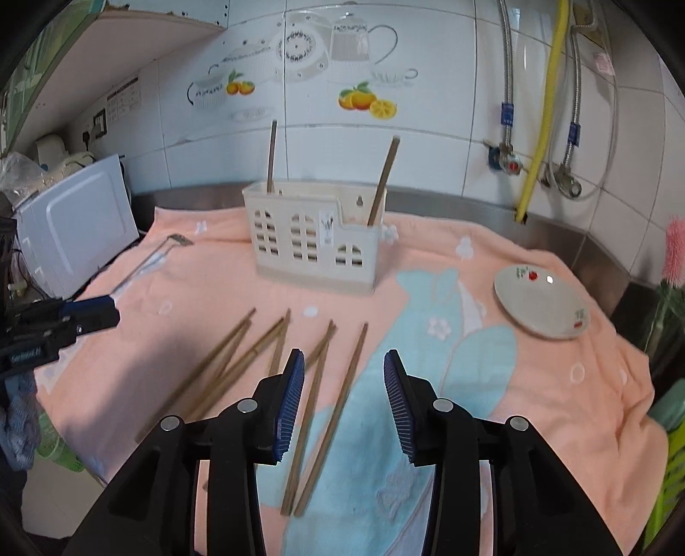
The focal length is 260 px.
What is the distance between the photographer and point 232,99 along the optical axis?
37.7 cm

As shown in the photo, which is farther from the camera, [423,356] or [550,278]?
[550,278]

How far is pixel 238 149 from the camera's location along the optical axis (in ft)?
1.46

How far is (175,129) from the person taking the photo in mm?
424

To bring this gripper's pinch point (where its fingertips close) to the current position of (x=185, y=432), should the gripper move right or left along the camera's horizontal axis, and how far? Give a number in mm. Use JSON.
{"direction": "left", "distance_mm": 49}

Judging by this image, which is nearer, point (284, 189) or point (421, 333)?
point (421, 333)

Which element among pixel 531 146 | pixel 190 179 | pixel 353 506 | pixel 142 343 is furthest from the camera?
pixel 190 179

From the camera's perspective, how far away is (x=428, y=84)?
0.32m

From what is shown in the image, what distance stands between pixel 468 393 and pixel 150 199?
0.78 m

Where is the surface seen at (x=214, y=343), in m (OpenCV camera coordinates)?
(-0.160, 0.065, 0.300)

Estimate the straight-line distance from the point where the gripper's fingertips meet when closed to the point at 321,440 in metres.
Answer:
0.13

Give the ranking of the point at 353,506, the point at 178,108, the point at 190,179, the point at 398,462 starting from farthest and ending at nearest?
the point at 190,179 > the point at 178,108 > the point at 398,462 > the point at 353,506

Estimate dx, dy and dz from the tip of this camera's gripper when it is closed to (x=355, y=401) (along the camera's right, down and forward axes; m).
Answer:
(0.012, 0.074, 0.119)

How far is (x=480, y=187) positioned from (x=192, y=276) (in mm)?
538

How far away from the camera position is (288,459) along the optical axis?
197 mm

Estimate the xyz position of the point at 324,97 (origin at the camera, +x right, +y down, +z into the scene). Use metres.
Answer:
(-0.030, -0.333, 0.363)

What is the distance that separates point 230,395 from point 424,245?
0.39 meters

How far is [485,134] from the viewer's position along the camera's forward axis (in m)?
0.34

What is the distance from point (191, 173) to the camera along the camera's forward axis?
49.2cm

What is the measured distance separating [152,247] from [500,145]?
27.78 inches

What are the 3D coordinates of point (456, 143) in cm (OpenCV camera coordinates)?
(19.5, -25.3, 36.8)

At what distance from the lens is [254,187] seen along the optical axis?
357mm

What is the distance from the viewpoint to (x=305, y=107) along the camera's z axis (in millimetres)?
379

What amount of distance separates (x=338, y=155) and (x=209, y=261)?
0.997ft

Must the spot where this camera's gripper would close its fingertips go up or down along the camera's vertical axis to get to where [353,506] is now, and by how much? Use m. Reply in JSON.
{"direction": "down", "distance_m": 0.141}

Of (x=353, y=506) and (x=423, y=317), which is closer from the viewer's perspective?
(x=353, y=506)

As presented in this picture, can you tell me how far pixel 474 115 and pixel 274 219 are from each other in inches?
14.54
